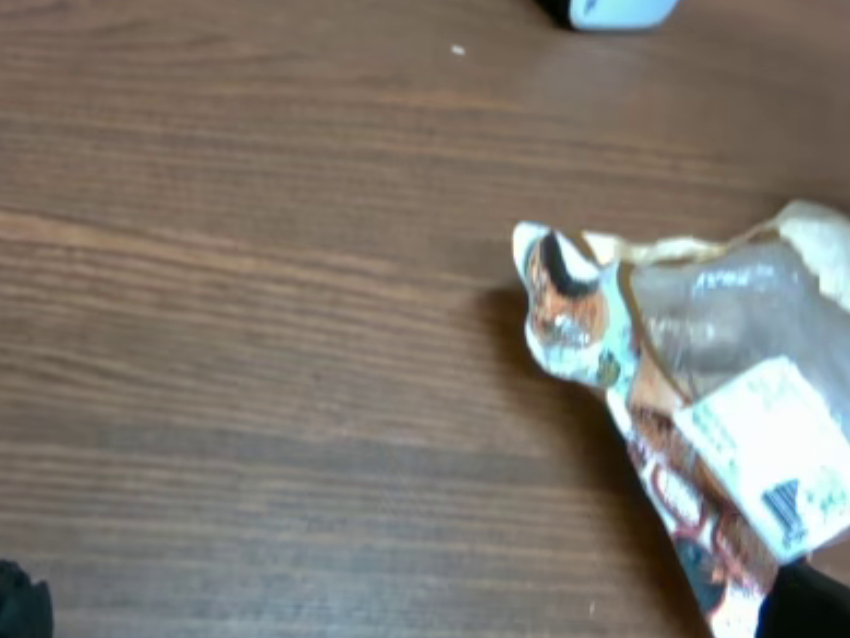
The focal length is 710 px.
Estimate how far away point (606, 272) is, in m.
0.242
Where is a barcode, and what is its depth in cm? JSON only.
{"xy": [778, 497], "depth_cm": 19.1}
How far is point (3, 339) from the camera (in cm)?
19.0
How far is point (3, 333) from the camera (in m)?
0.191
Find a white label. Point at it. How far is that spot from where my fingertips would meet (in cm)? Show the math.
Where the fingertips would meet: pixel (374, 606), depth ≈ 9.5 cm
White label: pixel (763, 431), depth ≈ 20.2 cm
Ahead = object depth - fingertip depth = 20.2 - 9.5 = 10.7 cm
Right of the fingertips ≈ 11.0 cm
Down from the fingertips ≈ -1.2 cm
Total distance = √(ahead² + right² + down²) = √(10.7² + 11.0² + (-1.2)²) = 15.4 cm
